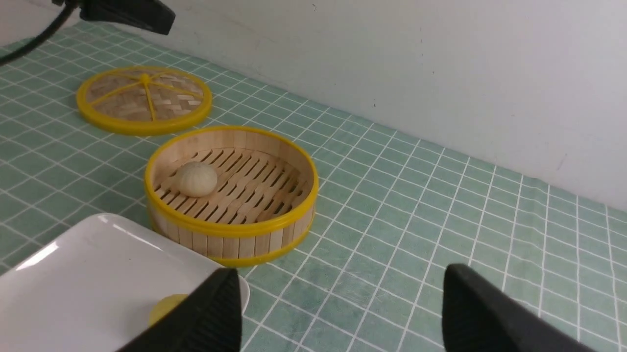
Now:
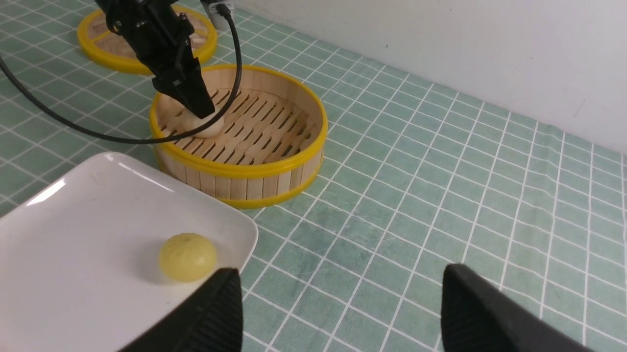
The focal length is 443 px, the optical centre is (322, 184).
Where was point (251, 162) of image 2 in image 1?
[243, 221]
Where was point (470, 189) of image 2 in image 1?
[460, 243]
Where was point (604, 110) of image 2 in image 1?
[586, 163]
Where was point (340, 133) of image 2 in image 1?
[331, 189]
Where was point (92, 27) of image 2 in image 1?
[91, 91]
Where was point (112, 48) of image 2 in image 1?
[109, 111]
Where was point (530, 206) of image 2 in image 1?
[519, 259]
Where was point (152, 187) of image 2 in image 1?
[144, 248]
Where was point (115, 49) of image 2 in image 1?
[112, 112]
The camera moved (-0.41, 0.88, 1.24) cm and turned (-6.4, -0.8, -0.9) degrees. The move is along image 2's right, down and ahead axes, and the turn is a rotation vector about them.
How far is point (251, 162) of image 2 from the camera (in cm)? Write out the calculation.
Same point in image 1: (243, 221)
Lens distortion: small
With the camera's turn undone = (243, 221) rotated by (6.4, 0.8, 0.9) degrees = (249, 170)
Parallax in y = 170 - 162 = 8 px, too small to triangulate
Depth: about 57.3 cm
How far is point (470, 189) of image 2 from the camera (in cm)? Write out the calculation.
Same point in image 1: (460, 243)
Lens distortion: small
With the camera's turn undone = (460, 243) rotated by (6.4, 0.8, 0.9) degrees = (465, 196)
Parallax in y = 196 - 189 = 7 px, too small to triangulate
Depth: about 63.6 cm
